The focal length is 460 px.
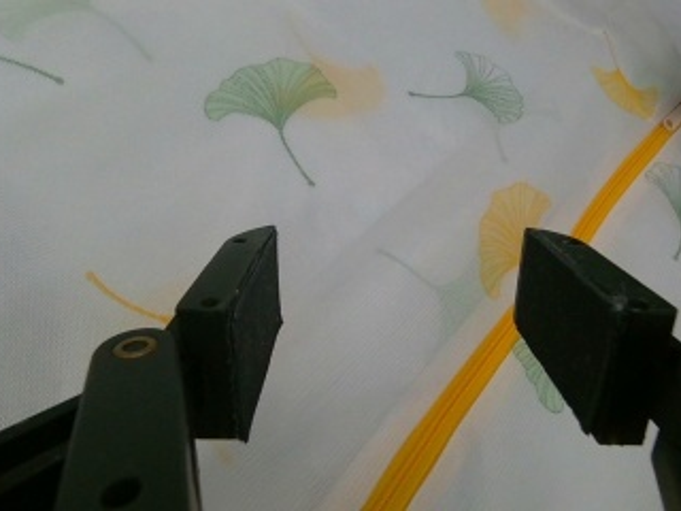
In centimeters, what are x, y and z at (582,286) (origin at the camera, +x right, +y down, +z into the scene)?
(4.3, 0.5, 8.0)

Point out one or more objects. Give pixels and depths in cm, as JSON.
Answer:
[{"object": "zipper", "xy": [477, 369], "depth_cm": 17.4}]

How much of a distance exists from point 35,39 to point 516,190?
20.7 centimetres

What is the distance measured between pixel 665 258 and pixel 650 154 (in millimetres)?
63

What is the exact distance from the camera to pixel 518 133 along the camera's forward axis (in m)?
0.226

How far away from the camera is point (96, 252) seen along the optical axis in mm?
155

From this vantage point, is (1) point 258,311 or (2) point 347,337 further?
(2) point 347,337

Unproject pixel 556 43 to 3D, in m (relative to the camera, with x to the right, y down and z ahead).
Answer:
(0.125, -0.123, 0.262)

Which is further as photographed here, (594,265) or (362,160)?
(362,160)

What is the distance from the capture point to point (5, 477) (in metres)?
0.062

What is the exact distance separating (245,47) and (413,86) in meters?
0.079

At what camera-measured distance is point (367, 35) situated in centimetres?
22.4

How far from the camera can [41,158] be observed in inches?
6.35

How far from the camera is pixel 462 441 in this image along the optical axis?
0.533 ft

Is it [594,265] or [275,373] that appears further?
[275,373]

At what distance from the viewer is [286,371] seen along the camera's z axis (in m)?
0.156

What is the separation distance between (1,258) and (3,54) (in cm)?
8.0

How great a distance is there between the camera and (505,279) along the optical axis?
0.192m
